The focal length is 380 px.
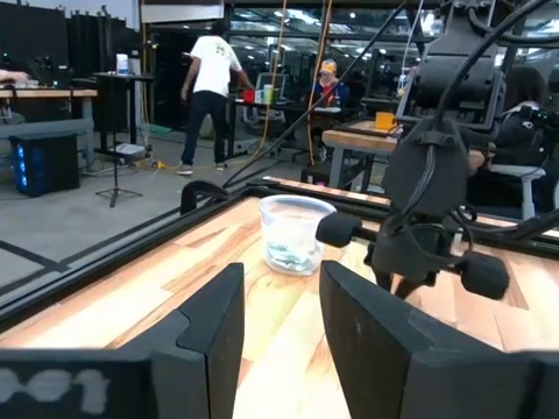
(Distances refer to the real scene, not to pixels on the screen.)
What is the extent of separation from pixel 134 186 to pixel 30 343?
330.7 centimetres

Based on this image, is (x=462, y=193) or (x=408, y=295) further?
(x=408, y=295)

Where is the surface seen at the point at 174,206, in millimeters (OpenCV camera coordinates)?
(-866, -24, 3028)

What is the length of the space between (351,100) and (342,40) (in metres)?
1.291

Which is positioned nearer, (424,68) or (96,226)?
(424,68)

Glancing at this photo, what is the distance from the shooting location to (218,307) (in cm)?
7.4

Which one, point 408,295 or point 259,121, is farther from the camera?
point 259,121

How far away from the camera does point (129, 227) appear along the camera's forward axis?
256.5 cm

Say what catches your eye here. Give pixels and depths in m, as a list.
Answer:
- table (273, 305): 0.439 m

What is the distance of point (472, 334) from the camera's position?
0.430 meters

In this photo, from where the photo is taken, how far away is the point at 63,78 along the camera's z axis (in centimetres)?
303.2

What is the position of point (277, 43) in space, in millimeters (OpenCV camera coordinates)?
(-32, -1973, 4500)

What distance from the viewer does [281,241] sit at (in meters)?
0.496

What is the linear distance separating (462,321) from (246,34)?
478.4cm

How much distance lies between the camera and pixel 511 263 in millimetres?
629

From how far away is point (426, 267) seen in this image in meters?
0.336

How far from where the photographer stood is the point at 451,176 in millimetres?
292

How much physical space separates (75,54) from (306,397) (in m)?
3.918
